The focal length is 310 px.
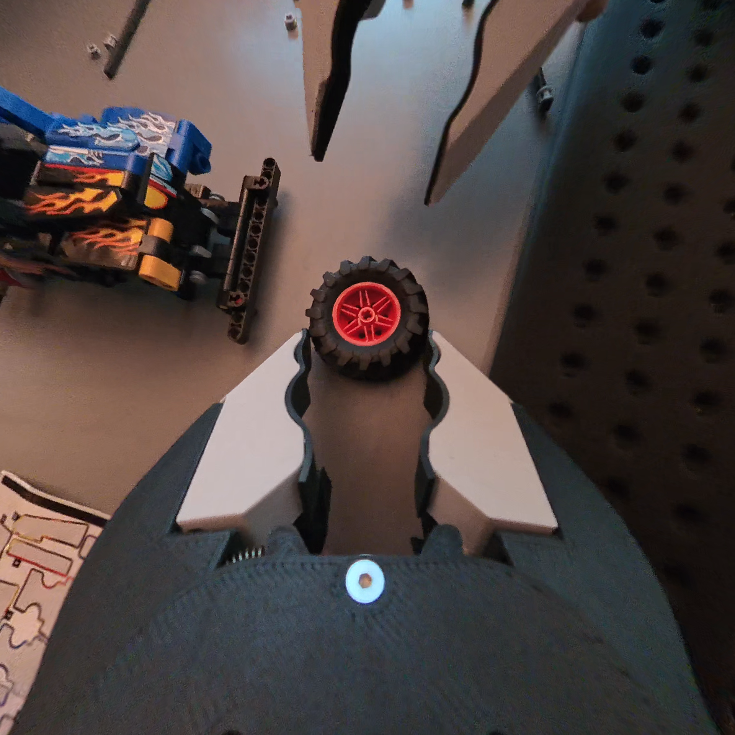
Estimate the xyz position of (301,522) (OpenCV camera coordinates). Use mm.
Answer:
(-30, 70, 139)

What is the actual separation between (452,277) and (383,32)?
0.173 meters

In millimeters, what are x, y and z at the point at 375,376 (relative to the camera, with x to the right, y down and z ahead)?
(3, 4, 137)

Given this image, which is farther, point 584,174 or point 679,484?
point 584,174

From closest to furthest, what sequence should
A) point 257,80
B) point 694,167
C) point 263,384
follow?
1. point 263,384
2. point 694,167
3. point 257,80

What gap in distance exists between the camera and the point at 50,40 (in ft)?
0.754

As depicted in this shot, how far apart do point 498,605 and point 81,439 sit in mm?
209

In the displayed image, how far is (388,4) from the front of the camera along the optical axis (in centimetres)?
19.9

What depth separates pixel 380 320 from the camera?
0.455 feet

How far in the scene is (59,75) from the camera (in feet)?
0.727

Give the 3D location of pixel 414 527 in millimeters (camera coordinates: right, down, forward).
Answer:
(21, 72, 138)

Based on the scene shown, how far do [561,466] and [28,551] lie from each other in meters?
0.237

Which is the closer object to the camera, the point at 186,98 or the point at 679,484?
the point at 679,484

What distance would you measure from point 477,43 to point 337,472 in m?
0.162

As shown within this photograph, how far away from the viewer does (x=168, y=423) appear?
0.529 ft

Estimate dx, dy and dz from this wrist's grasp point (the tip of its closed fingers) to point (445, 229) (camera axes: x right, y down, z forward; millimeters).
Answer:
(41, -58, 13)

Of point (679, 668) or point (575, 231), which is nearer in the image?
point (679, 668)

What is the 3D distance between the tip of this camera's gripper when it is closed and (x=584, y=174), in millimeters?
123

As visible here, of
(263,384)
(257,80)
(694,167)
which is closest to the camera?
(263,384)

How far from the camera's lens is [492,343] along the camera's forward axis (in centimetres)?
15.0

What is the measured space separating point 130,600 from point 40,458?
17.9 centimetres

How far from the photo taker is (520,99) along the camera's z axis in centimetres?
17.4

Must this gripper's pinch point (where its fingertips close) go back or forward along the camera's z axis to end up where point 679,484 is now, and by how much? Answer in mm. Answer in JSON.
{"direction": "back", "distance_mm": 39}

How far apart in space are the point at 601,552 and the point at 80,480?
219 mm

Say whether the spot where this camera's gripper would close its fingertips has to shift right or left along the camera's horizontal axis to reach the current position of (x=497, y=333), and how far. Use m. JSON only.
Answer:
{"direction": "right", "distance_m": 0.064}

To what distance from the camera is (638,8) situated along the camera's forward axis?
0.152 meters

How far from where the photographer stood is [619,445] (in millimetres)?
117
